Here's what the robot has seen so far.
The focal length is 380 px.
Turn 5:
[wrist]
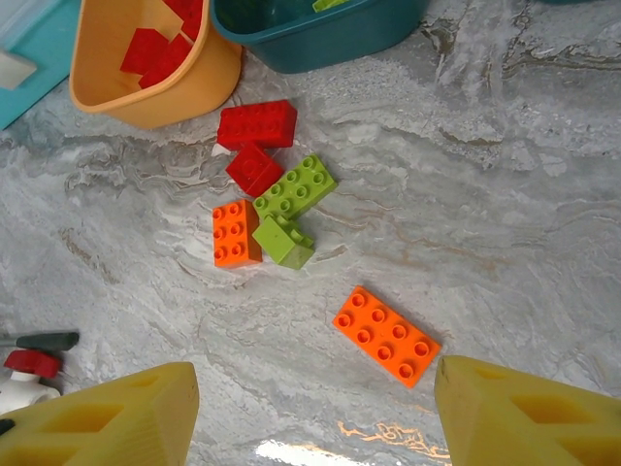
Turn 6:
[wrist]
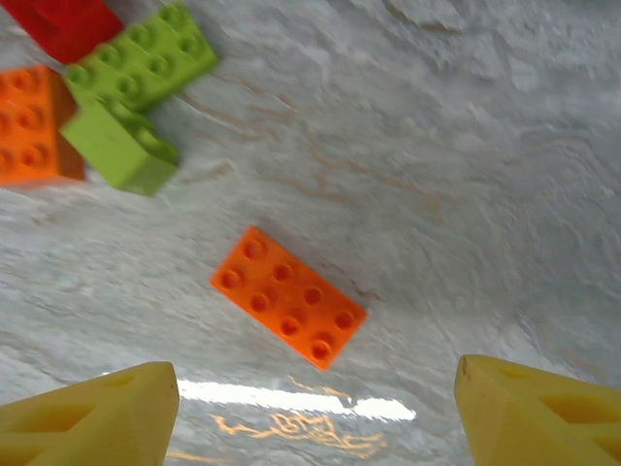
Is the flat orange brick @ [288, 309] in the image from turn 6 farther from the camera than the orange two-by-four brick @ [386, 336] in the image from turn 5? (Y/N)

N

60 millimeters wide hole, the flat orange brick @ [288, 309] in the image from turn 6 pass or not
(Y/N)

Y

